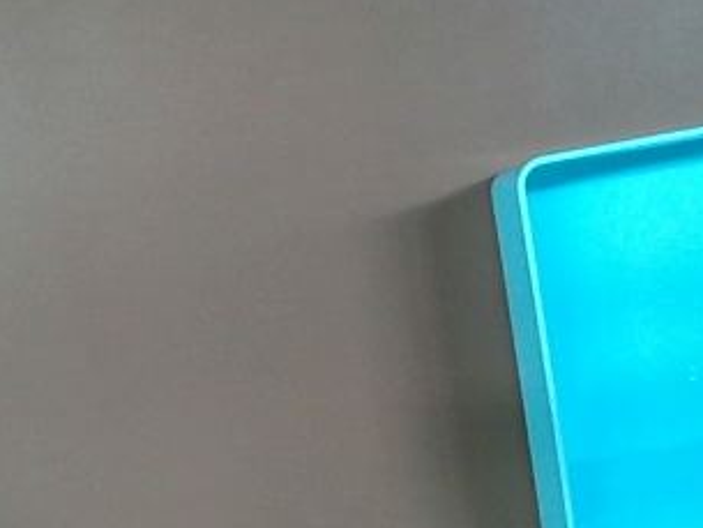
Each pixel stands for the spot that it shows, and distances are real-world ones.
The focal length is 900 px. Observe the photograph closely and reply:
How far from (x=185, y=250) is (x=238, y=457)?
14.3cm

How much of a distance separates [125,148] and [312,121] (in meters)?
0.120

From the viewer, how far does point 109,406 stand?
576mm

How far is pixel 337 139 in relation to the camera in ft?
1.876

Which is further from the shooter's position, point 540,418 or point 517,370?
point 517,370

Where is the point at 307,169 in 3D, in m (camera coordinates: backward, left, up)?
(-0.572, 0.029, 0.060)

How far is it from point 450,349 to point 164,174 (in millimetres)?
218

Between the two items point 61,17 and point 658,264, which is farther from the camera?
point 658,264

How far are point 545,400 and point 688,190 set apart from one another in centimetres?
17.9

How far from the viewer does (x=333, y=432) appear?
0.593m

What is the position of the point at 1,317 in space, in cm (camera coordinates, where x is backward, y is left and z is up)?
(-56.3, 22.9, -3.5)

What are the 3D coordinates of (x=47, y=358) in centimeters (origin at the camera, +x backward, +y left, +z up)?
(-56.9, 20.0, -6.2)

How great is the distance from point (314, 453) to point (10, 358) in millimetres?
211

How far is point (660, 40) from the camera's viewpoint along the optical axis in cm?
58.4

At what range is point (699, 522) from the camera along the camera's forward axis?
625 millimetres

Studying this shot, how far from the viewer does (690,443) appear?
2.030 feet

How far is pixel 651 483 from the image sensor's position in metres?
0.619

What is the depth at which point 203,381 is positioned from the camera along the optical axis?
0.581 m

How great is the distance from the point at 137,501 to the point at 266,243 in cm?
19.4

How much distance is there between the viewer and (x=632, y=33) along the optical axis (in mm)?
582

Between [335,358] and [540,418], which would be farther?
[335,358]
